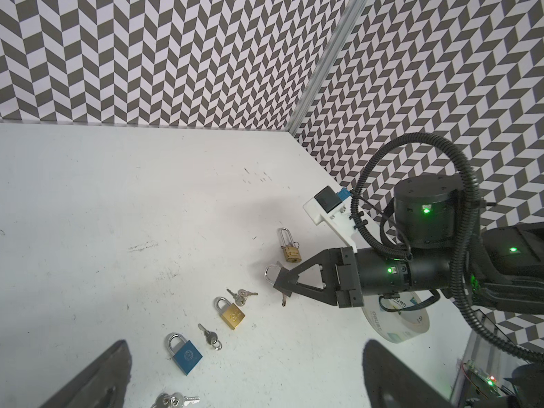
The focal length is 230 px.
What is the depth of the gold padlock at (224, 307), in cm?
30.4
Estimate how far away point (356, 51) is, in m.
0.667
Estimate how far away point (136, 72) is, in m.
0.470
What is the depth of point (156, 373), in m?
0.250
